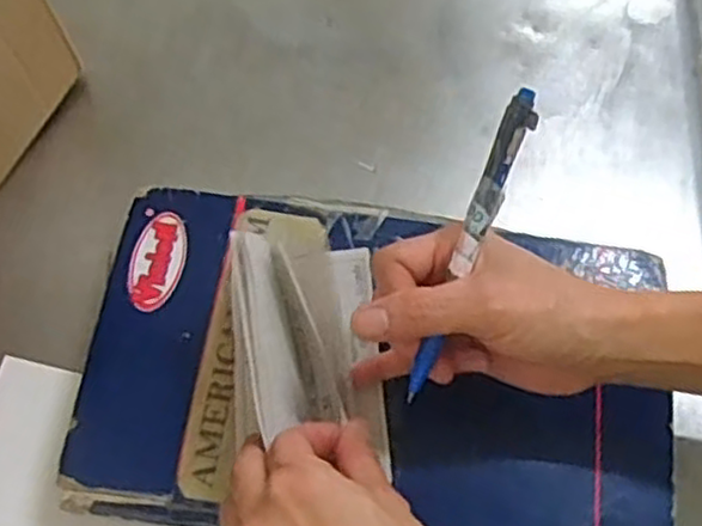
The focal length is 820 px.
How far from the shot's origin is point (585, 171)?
47.9 centimetres

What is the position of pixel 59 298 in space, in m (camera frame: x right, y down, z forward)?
(-0.152, 0.018, 0.426)

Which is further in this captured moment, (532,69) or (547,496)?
(532,69)

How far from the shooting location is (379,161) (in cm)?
46.8

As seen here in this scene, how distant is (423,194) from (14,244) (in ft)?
0.735

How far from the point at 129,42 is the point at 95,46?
0.83 inches

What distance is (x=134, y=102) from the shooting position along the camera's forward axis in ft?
1.570

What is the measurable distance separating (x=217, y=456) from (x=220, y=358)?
46mm

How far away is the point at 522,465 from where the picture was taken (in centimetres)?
37.7

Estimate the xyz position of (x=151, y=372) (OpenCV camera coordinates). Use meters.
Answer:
(-0.095, 0.052, 0.387)

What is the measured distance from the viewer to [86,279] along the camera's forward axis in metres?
0.430

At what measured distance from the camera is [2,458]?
39.2 centimetres

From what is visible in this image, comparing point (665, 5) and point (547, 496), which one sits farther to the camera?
point (665, 5)

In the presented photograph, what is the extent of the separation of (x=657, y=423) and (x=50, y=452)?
0.290 meters

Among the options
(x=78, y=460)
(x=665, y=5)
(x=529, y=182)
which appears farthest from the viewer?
(x=665, y=5)

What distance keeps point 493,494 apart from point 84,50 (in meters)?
0.344

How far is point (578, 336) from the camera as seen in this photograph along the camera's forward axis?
0.324 meters

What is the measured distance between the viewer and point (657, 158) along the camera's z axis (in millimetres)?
482

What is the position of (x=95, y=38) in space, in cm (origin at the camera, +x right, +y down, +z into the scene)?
(-15.5, -13.6, 49.6)

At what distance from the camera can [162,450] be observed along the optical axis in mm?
373

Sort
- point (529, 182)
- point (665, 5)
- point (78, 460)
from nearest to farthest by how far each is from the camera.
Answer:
point (78, 460)
point (529, 182)
point (665, 5)

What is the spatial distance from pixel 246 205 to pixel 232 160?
0.169 feet

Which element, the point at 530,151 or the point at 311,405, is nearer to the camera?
the point at 311,405
